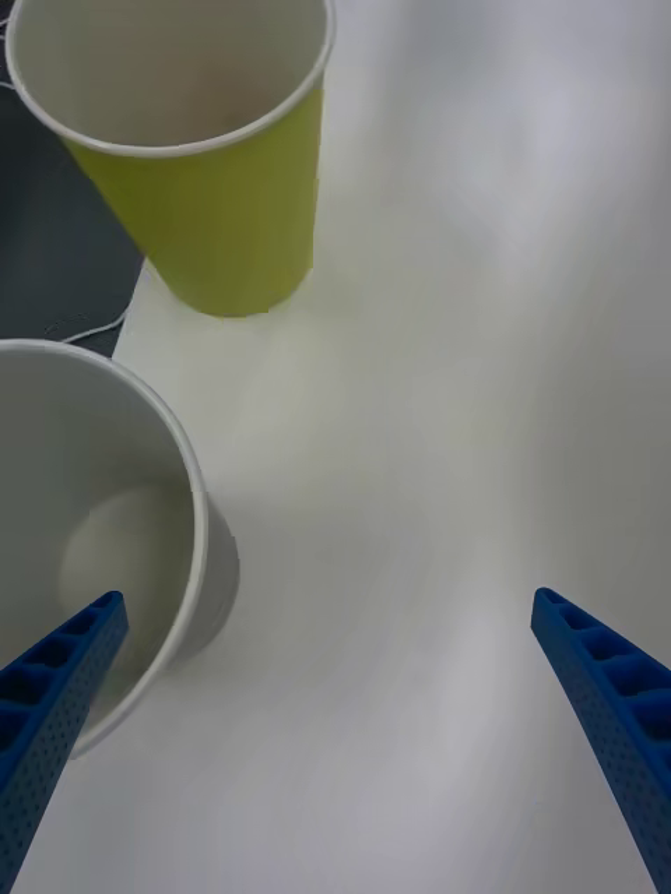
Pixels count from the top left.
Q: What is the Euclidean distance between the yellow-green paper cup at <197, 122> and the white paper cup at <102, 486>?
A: 34.2 cm.
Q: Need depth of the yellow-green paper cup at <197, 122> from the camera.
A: 49.9 cm.
